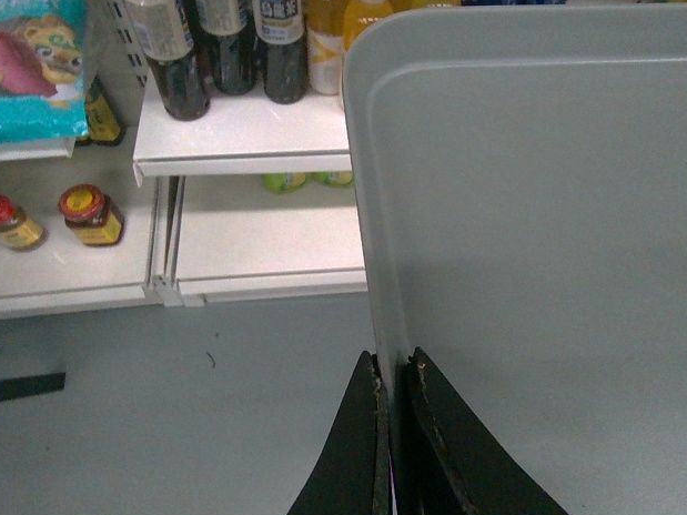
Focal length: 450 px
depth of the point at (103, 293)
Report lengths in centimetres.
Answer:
About 80.9 centimetres.
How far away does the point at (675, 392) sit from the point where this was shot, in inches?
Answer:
Looks like 4.2 inches.
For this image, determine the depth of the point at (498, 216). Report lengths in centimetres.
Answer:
Its depth is about 12.5 centimetres.
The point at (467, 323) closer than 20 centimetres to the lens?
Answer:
yes
